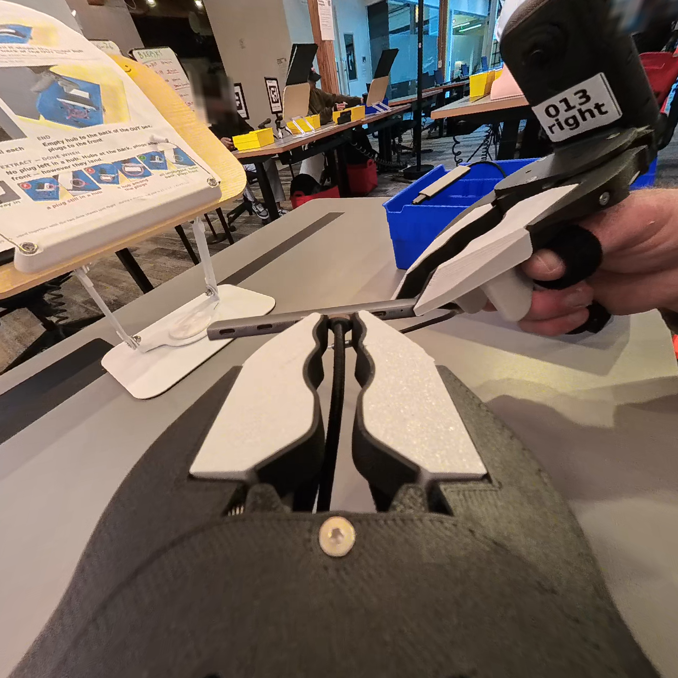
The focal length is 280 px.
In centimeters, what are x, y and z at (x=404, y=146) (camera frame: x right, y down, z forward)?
(99.6, -290.7, 430.1)

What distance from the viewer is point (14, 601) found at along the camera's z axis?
0.201 metres

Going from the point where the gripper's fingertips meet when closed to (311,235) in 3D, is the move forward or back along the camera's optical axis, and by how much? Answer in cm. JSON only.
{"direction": "forward", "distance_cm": 50.9}

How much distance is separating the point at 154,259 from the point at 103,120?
10.363 ft

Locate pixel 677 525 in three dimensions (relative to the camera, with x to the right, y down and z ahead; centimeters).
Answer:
(20.1, 11.1, 16.9)

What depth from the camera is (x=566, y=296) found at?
18.0 centimetres

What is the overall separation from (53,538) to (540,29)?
18.60 inches

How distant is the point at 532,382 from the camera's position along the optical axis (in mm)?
259

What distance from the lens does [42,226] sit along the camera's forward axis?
259 mm

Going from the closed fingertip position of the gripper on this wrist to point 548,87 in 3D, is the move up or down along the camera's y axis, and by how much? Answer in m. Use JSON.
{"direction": "up", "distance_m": 0.137}

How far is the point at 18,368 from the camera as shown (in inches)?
17.25

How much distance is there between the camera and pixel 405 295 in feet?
0.576

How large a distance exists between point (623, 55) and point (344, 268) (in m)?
0.380

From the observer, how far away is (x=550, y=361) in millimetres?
274

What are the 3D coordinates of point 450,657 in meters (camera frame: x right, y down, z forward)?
(0.015, 0.042, 0.037)

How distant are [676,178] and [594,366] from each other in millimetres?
3396

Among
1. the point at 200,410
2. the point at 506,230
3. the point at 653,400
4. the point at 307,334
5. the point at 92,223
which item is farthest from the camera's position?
the point at 92,223

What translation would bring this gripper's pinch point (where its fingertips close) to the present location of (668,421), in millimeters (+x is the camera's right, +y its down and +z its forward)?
(248, 72, 71)

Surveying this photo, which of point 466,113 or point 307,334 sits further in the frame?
point 466,113

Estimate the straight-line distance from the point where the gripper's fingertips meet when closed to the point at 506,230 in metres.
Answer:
0.096

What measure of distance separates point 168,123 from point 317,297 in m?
0.293

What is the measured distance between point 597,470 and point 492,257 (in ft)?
0.581

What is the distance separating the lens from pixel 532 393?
0.251m

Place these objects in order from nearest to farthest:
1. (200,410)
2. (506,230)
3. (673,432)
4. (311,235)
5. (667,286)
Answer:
(200,410) → (506,230) → (667,286) → (673,432) → (311,235)

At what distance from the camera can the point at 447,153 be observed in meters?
4.279

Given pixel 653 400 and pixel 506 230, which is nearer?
pixel 506 230
